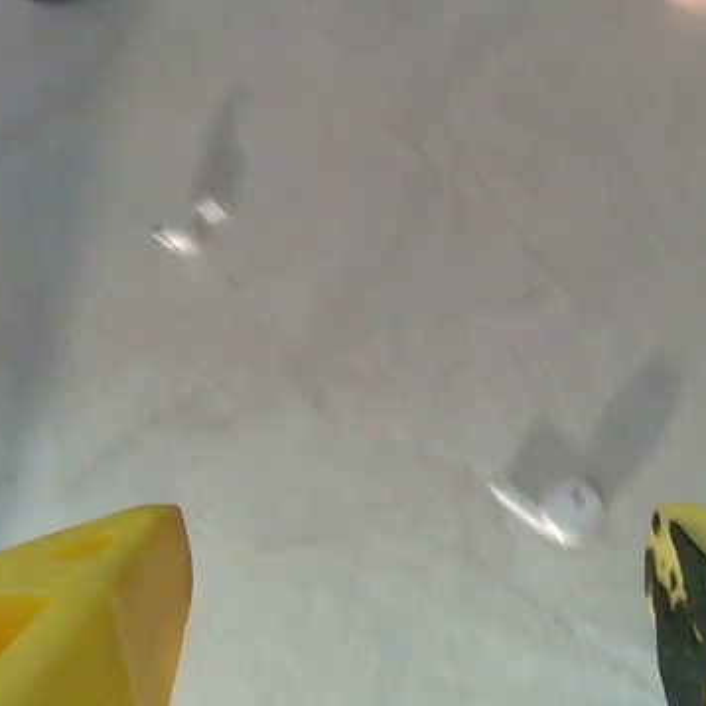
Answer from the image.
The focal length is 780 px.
To keep the white earbud at [566, 515] in view, which half of the photo should you cover, the right or left?
Answer: Left.
Should a stitched panorama frame go on the left or right edge to reveal more space on the white earbud at [566, 515]'s side of the gripper?
Answer: Right.
